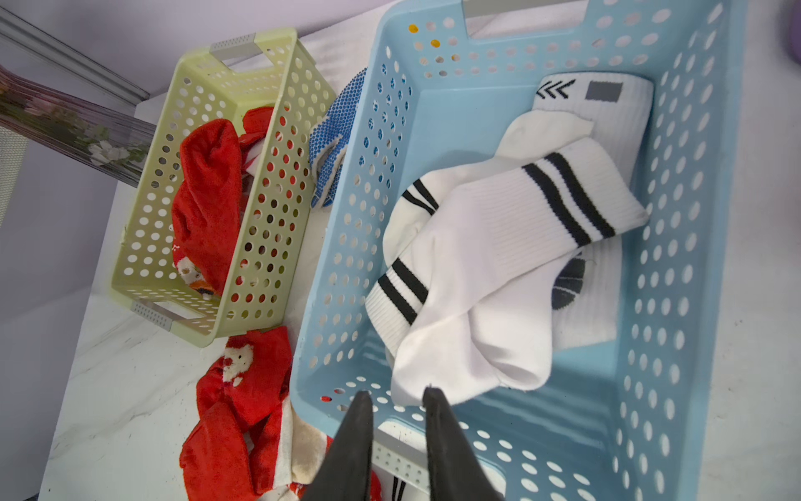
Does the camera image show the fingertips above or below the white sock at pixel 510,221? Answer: below
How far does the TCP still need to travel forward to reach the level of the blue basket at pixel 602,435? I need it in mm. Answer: 53 mm
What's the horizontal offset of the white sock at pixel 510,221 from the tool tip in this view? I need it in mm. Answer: right by 76 mm
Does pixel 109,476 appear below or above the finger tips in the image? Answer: below
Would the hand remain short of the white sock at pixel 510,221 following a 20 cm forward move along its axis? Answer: no
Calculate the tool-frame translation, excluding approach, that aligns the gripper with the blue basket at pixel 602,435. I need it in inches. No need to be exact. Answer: right by 5 in and down by 4 in
